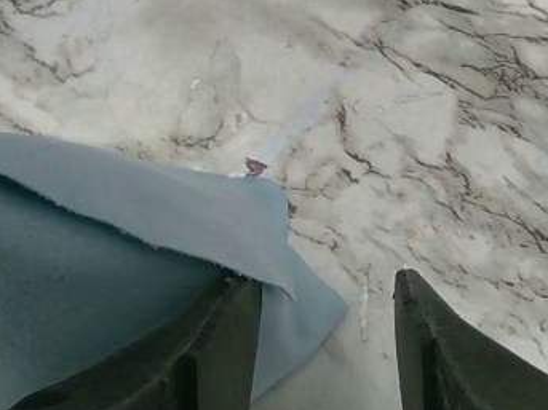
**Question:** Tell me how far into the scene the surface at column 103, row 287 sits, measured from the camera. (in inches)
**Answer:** 4.4 in

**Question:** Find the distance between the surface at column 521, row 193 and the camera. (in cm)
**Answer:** 19.7 cm

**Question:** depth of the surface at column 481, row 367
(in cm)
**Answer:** 8.4 cm

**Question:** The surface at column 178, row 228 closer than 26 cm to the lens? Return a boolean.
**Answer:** True

